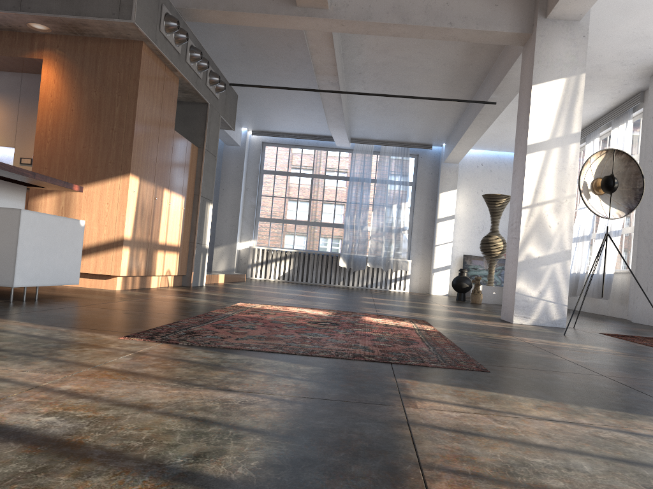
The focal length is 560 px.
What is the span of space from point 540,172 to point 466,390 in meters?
4.72

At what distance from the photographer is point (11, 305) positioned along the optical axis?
12.4 feet

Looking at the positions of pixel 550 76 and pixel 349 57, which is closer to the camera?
pixel 550 76

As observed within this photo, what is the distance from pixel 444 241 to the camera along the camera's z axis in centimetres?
1486

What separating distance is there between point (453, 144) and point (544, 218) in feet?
23.9

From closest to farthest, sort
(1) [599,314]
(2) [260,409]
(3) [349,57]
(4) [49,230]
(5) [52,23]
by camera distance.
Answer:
(2) [260,409] → (4) [49,230] → (5) [52,23] → (3) [349,57] → (1) [599,314]

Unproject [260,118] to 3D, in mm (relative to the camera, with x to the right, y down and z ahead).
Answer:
(-2204, -3396, 13802)

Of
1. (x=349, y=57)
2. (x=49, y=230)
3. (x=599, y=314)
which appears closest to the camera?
(x=49, y=230)

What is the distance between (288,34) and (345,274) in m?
7.42

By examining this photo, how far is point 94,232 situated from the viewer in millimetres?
6054

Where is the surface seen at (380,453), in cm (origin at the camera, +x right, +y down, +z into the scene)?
(7, 46, 133)

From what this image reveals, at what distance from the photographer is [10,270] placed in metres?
3.93

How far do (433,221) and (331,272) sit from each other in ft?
10.1

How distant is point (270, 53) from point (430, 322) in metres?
6.14

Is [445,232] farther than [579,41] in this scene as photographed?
Yes

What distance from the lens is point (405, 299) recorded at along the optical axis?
10.2 metres

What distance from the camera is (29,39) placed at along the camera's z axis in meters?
6.15

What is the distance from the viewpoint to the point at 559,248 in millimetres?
6315

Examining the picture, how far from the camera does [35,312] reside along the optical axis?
11.4ft

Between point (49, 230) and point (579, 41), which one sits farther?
point (579, 41)

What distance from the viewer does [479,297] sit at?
11152mm

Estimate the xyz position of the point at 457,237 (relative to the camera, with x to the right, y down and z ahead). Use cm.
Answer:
(289, -53, 1524)

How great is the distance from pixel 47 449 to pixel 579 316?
9.33m
